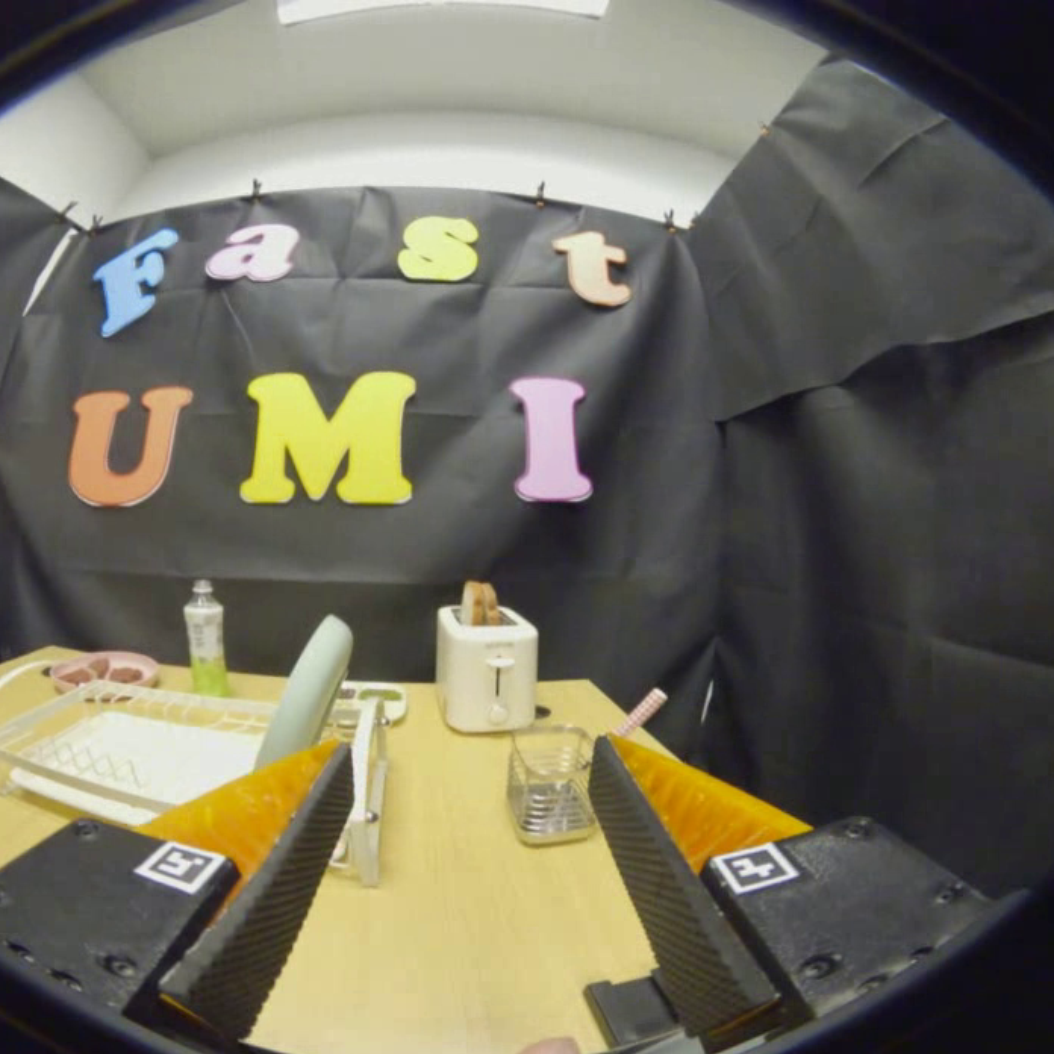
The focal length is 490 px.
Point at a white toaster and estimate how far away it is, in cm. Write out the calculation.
Position in the image: (486, 667)
Edge pixels: (437, 664), (538, 667)
Size in pixels = √((538 − 437)² + (667 − 664)²) = 101 px
Actual size ≈ 13.9 cm
Depth = focal length × actual size ÷ size in pixels = 490 × 13.9 ÷ 101 = 67.4 cm
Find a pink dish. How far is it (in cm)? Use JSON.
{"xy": [103, 668], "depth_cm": 65.3}
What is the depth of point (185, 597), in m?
0.87
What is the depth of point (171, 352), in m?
0.84
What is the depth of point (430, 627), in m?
0.97
